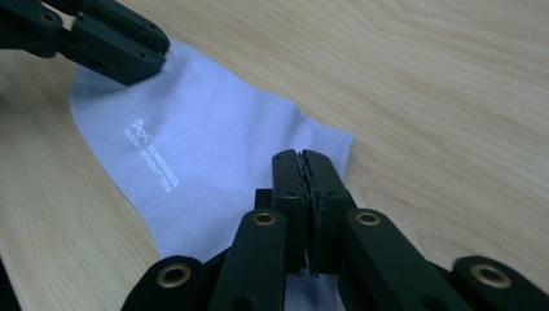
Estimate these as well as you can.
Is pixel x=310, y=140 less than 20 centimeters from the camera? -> Yes.
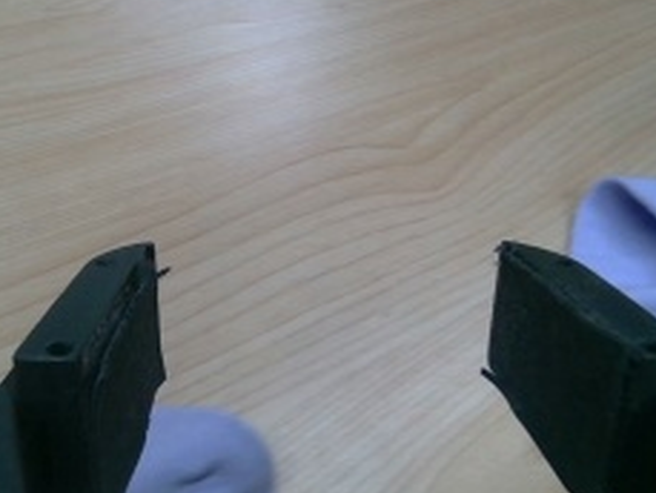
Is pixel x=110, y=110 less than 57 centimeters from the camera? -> Yes.
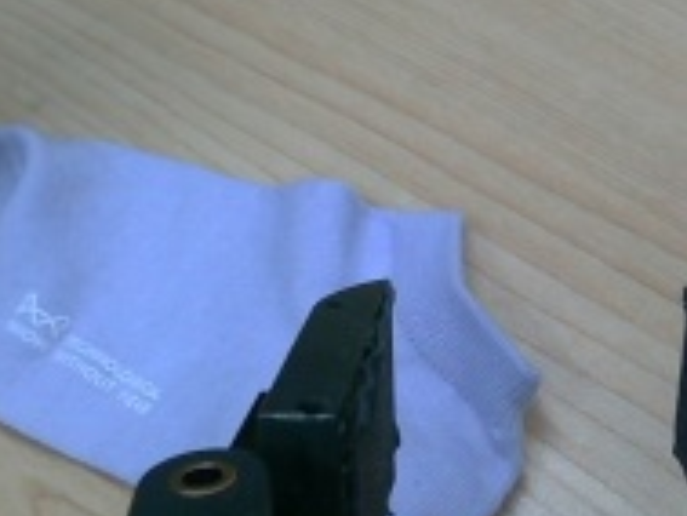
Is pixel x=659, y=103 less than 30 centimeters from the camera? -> Yes.
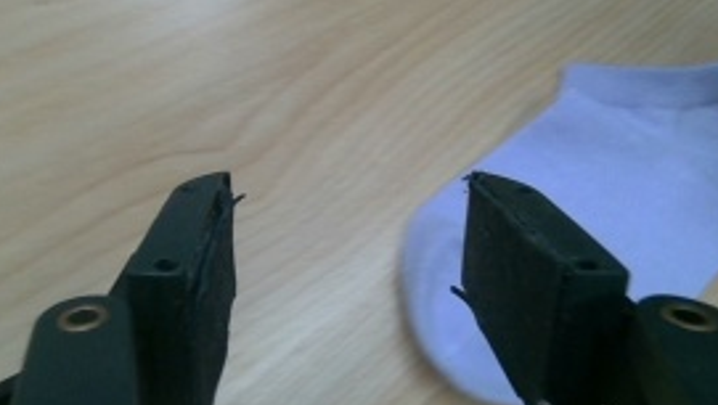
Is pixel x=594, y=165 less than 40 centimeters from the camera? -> Yes.
